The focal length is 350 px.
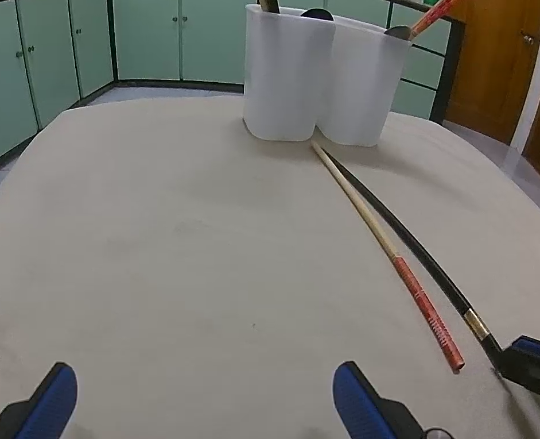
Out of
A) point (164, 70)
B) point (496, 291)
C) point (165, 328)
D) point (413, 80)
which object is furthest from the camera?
point (164, 70)

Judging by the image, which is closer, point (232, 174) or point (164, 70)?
point (232, 174)

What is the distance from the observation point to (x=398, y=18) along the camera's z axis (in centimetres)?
168.5

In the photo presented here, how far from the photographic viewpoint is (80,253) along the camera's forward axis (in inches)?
7.36

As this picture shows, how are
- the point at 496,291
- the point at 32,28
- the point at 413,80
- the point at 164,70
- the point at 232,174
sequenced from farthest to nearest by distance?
the point at 164,70 > the point at 413,80 > the point at 32,28 > the point at 232,174 > the point at 496,291

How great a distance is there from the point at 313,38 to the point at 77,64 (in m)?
1.882

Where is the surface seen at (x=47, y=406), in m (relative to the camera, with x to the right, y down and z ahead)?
(-0.061, 0.051, 0.074)

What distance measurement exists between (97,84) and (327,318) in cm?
221.2

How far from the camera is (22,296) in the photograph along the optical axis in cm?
15.5

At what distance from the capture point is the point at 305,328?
0.167 m

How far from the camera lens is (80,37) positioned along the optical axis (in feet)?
5.184

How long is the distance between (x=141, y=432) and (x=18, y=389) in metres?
0.063

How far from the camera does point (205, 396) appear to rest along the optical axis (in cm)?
13.1

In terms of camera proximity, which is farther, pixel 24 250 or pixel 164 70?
pixel 164 70

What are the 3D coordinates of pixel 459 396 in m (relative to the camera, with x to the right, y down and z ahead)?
(0.101, 0.083, 0.144)

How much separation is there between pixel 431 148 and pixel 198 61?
194.7cm

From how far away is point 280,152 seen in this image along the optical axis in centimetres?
31.7

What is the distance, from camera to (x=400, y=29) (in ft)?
0.891

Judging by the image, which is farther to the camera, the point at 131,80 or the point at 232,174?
the point at 131,80

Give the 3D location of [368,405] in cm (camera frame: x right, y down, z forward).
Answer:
(3.0, 5.1, 8.7)

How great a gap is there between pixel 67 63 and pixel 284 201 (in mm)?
1844

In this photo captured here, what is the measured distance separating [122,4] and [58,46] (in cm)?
62.6

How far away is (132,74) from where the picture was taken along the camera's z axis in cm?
208.7
